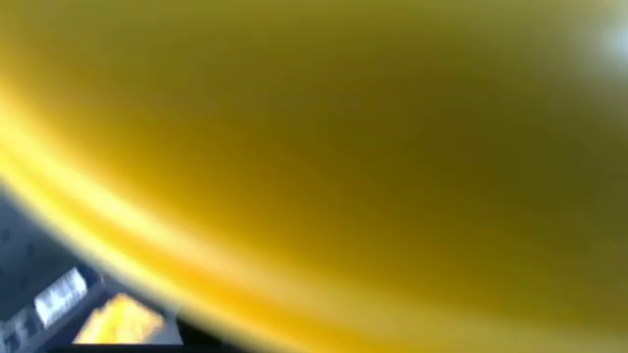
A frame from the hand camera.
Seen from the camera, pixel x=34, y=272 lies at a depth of 0.251 metres.
